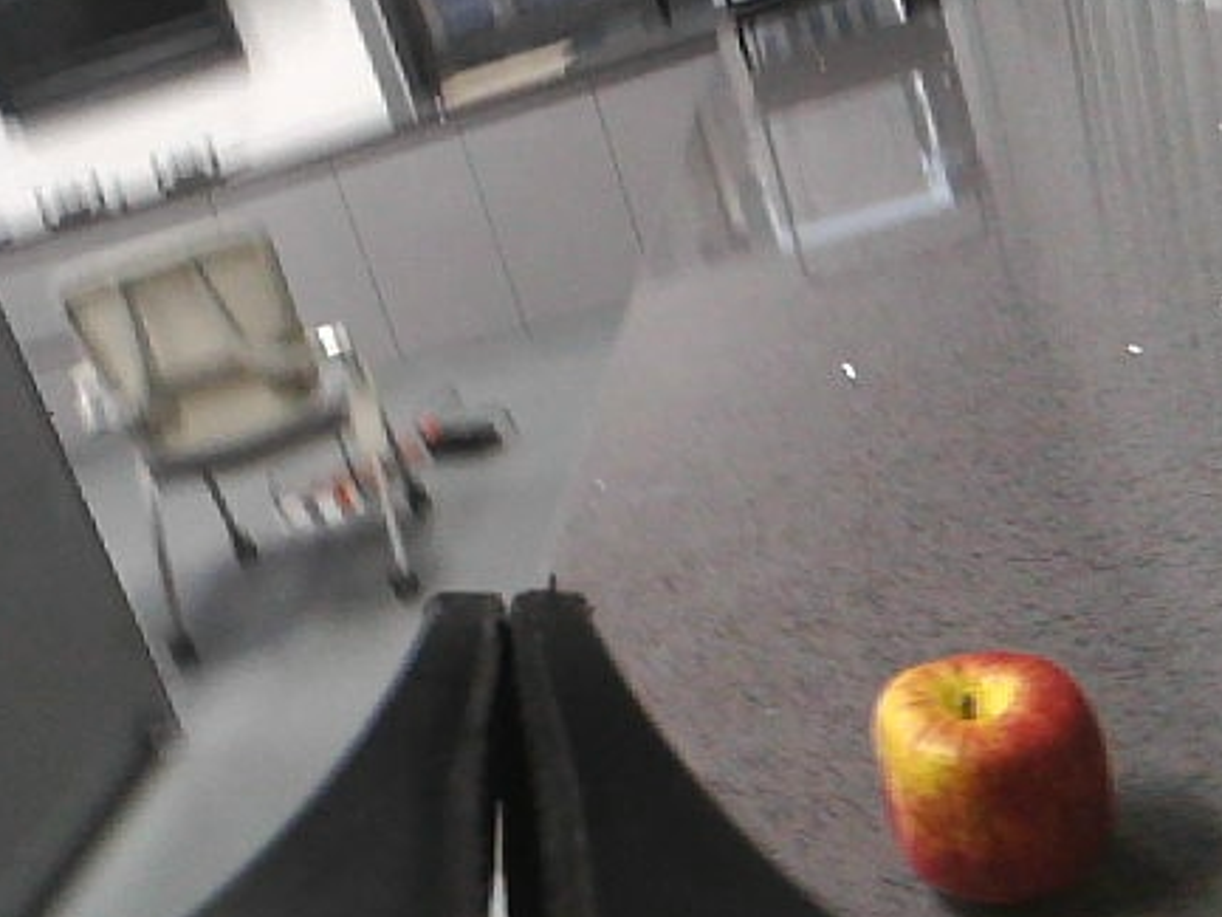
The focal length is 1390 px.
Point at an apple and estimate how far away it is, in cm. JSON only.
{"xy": [991, 774], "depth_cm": 39.7}
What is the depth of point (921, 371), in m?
0.871
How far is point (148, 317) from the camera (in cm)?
270.9
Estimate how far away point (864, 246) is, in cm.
118.4
